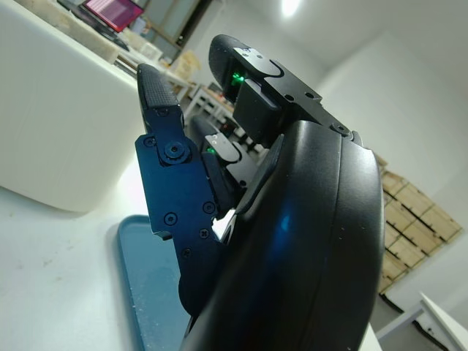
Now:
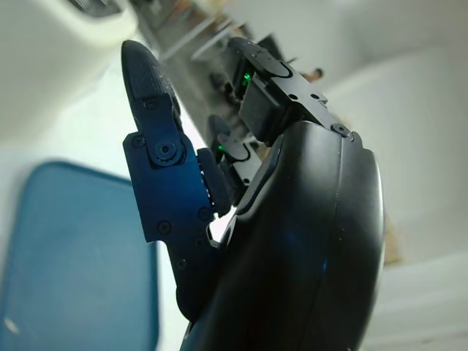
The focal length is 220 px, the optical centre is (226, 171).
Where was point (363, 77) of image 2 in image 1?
[331, 83]
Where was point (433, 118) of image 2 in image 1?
[412, 90]
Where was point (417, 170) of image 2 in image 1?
[424, 140]
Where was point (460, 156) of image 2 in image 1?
[456, 111]
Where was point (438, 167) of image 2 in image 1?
[442, 129]
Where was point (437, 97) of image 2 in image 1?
[405, 71]
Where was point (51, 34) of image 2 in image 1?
[124, 98]
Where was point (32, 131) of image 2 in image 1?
[109, 192]
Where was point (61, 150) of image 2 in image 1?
[128, 207]
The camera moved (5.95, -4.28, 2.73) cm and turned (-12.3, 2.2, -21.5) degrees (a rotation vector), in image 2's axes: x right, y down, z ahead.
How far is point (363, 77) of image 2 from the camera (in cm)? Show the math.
In image 1: (331, 83)
Lens distortion: small
Without the rotation = (331, 83) rotated by (12.3, -2.2, 21.5) degrees = (366, 75)
Disparity in x = 366 − 363 = 3 px, too small to triangulate
Estimated depth ≈ 365.8 cm
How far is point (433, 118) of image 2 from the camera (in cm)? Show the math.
In image 1: (412, 90)
Lens distortion: small
Without the rotation = (412, 90) rotated by (12.3, -2.2, 21.5) degrees = (436, 115)
Disparity in x = 436 − 433 = 3 px, too small to triangulate
Estimated depth ≈ 319.1 cm
